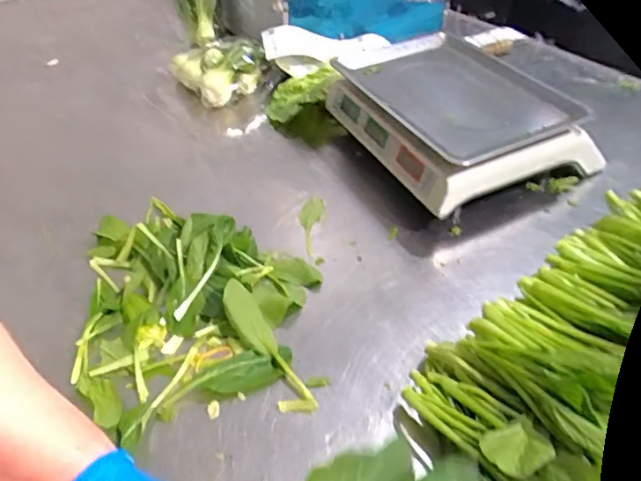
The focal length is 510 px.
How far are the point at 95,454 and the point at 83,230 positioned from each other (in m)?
0.482

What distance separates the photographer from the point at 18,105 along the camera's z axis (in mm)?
1062

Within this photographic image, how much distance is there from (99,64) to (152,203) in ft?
1.987

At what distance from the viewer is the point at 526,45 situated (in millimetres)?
1089

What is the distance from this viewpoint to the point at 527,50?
3.521ft

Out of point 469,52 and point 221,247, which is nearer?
point 221,247

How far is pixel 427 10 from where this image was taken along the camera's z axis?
3.823ft

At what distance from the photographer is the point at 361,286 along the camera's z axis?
632mm

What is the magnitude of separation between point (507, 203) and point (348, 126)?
0.898ft

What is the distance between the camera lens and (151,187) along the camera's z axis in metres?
0.851

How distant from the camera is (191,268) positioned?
0.616m

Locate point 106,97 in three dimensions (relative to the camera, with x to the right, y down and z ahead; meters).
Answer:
(-0.456, -0.304, 1.083)

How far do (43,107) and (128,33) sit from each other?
0.294 metres

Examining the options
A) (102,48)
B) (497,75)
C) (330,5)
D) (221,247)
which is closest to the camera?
(221,247)

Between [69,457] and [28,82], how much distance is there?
3.490ft

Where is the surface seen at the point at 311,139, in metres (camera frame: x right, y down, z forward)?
(-0.016, -0.171, 0.866)

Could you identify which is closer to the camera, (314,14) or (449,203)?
(449,203)

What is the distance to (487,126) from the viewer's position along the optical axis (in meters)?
0.696

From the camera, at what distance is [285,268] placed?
64.4 cm

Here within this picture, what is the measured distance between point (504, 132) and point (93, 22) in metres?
1.156

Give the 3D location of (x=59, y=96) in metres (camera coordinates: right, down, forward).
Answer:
(-0.571, -0.315, 1.113)

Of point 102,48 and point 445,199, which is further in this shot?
point 102,48

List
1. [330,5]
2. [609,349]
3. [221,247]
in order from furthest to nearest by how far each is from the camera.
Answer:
[330,5] → [221,247] → [609,349]
